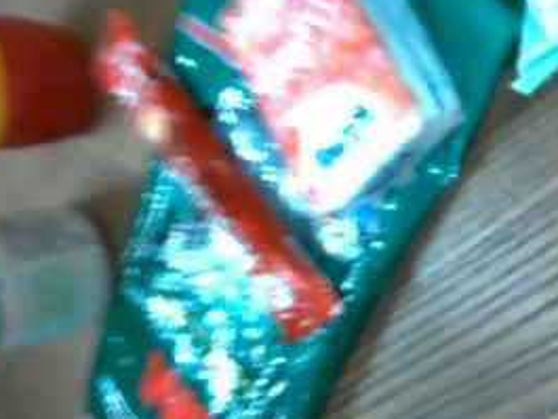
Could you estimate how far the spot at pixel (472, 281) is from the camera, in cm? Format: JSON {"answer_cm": 21.1}
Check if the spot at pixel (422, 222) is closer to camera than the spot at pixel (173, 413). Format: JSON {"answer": true}
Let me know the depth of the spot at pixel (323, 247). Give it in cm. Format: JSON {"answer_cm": 23.6}
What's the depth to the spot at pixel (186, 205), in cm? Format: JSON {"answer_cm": 29.0}
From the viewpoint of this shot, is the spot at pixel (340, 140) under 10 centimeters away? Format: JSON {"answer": false}
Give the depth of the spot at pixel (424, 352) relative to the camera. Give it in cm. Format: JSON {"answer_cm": 22.9}
